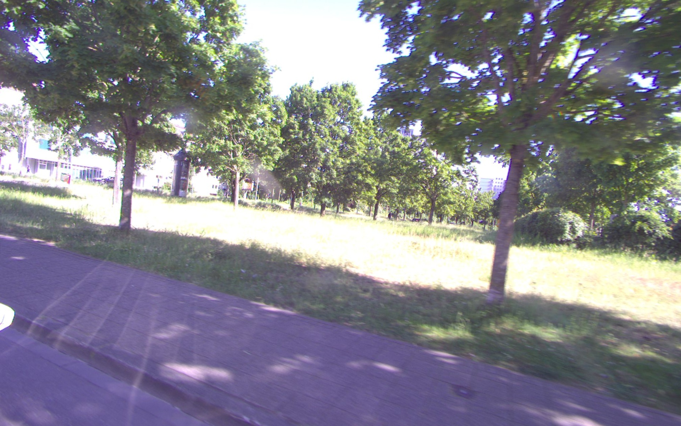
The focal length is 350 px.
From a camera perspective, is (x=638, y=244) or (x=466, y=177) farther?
(x=466, y=177)

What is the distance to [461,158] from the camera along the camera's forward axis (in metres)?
7.28

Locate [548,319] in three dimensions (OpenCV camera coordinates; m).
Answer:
(3.18, 1.44, 5.39)

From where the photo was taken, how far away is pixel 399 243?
1333 centimetres

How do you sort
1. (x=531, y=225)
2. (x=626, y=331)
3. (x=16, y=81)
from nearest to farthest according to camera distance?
(x=626, y=331), (x=16, y=81), (x=531, y=225)

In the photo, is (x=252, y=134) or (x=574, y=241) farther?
(x=252, y=134)

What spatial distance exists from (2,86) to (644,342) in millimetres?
12053

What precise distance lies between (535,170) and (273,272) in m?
4.99

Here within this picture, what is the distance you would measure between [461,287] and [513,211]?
2358 millimetres

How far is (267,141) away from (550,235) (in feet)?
63.0

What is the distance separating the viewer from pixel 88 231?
28.4ft

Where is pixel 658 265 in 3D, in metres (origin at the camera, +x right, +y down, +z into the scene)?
(13.63, 1.79, 15.08)

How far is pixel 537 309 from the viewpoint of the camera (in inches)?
234

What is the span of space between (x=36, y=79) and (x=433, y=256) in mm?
11194

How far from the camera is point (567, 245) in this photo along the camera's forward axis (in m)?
17.8

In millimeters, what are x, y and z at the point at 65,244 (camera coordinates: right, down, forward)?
(-5480, 414, 6925)

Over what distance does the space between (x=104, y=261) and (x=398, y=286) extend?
5.23m

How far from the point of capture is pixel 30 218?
32.1 ft

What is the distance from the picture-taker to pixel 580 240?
58.5 ft

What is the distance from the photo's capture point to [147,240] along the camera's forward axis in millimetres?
7909

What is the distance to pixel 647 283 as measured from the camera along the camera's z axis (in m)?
9.59

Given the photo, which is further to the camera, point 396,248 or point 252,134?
point 252,134

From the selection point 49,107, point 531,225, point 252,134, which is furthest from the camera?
point 252,134
